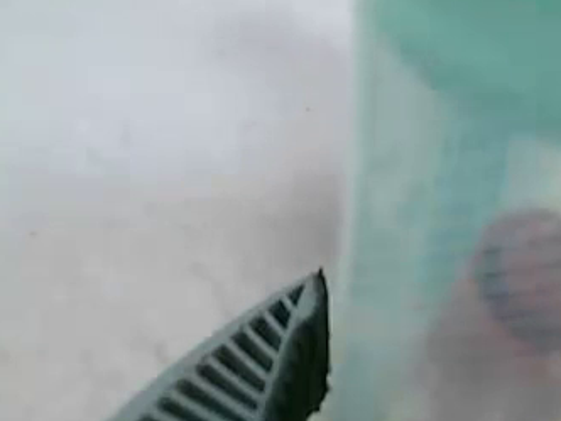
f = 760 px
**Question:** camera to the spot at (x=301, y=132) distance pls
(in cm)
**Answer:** 31.0 centimeters

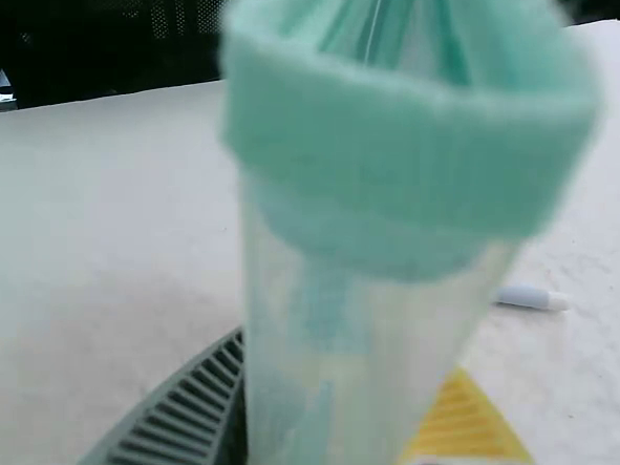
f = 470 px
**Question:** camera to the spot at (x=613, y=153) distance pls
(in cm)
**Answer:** 40.4 centimeters

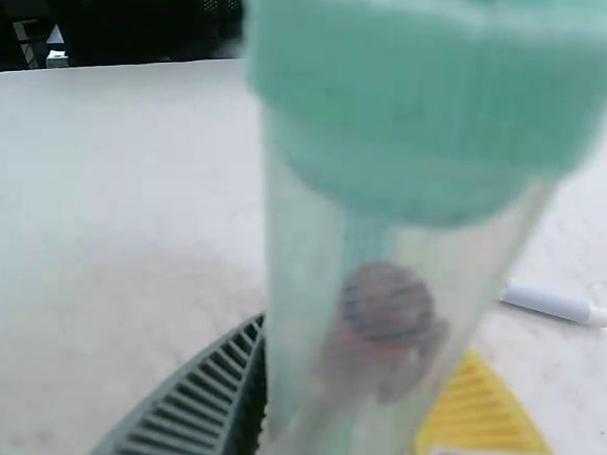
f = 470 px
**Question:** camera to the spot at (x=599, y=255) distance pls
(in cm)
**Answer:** 31.4 centimeters

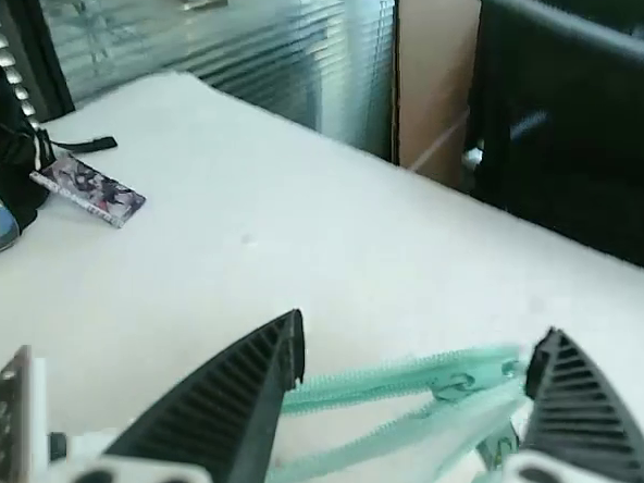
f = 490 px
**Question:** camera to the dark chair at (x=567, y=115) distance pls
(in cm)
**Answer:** 54.3 centimeters

